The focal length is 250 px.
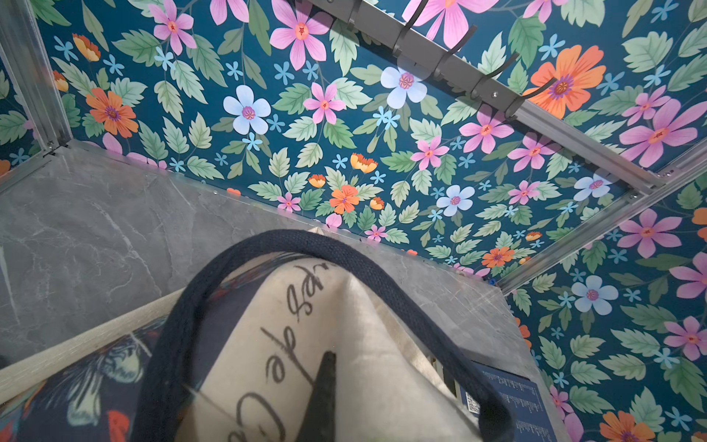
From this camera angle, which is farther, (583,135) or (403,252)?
(403,252)

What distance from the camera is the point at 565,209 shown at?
2.012 feet

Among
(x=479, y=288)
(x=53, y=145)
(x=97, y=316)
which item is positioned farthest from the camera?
(x=479, y=288)

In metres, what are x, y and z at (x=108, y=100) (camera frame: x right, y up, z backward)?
(-0.446, 0.221, -0.471)

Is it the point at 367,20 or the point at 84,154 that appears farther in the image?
the point at 84,154

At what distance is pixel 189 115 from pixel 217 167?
110 millimetres

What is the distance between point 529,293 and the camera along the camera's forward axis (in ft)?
2.406

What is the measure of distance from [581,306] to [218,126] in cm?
93.6

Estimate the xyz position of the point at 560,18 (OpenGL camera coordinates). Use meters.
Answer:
(0.327, 0.287, -0.369)

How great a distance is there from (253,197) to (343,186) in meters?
0.220

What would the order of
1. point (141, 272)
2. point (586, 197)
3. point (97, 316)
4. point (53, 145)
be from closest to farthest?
point (97, 316) → point (141, 272) → point (53, 145) → point (586, 197)

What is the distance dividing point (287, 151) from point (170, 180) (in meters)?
0.257

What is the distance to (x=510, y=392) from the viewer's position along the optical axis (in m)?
0.454

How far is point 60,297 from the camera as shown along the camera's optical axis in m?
0.333

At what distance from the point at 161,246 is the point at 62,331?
0.154 meters

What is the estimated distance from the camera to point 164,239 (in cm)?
44.3

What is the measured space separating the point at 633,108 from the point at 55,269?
0.976m

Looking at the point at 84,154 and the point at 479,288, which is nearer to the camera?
the point at 84,154

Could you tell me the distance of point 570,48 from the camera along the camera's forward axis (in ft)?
1.284

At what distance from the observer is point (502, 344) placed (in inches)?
24.16

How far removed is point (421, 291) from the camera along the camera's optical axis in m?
0.618

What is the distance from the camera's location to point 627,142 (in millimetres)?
486

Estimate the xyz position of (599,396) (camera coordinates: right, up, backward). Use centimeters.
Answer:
(57.2, -35.9, -54.6)
